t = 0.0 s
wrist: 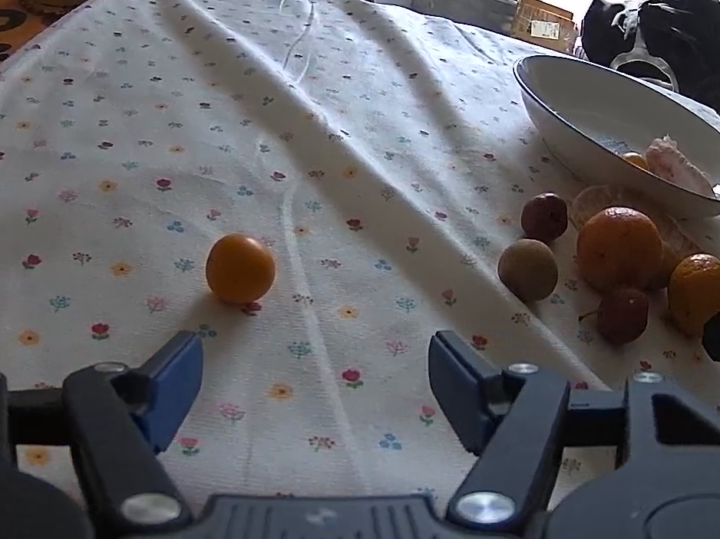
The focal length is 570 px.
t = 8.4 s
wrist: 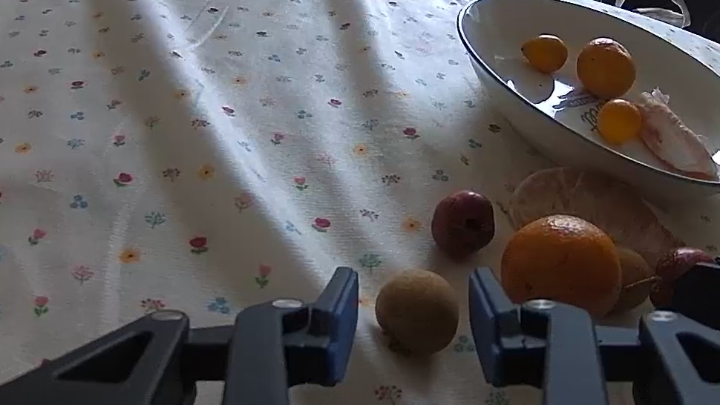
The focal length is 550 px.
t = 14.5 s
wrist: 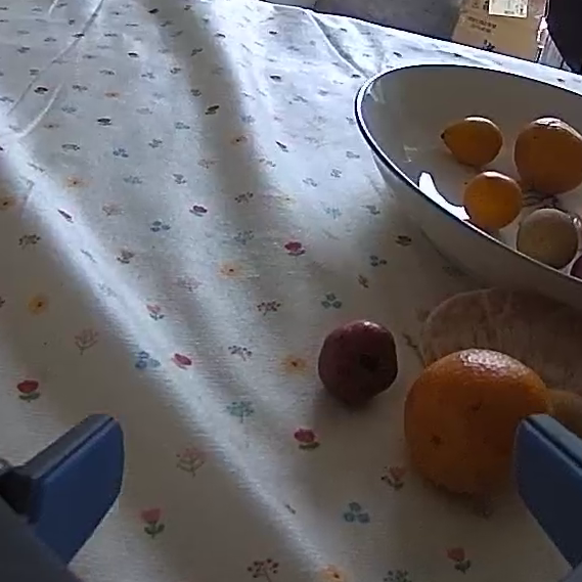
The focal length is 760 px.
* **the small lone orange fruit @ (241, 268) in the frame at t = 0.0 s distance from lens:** 20 centimetres
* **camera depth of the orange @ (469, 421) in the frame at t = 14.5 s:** 20 centimetres
